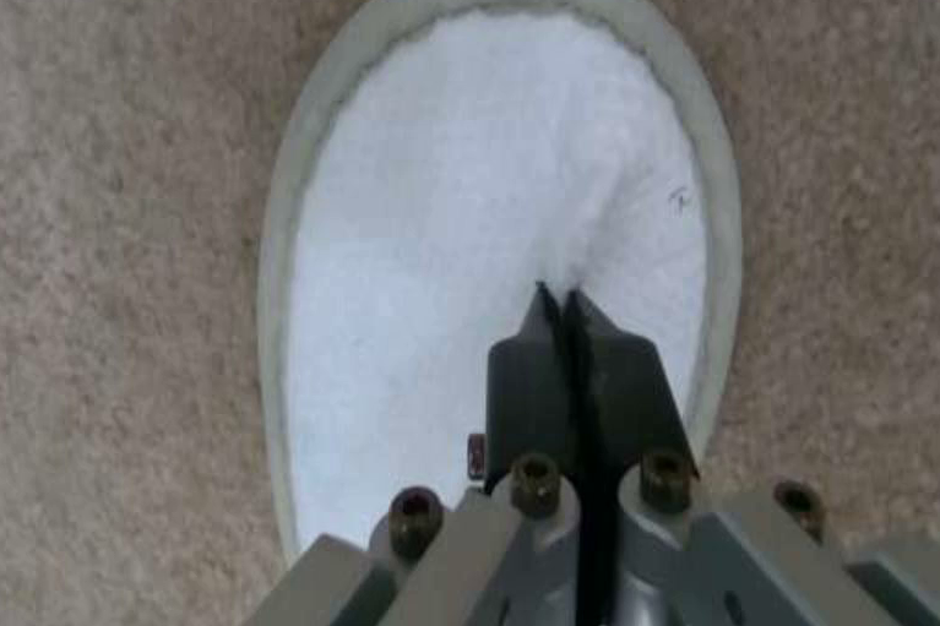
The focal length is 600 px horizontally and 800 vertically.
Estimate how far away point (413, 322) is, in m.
0.155
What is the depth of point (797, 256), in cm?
12.3
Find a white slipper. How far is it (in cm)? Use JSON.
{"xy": [504, 128], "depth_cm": 13.2}
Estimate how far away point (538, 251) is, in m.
0.140
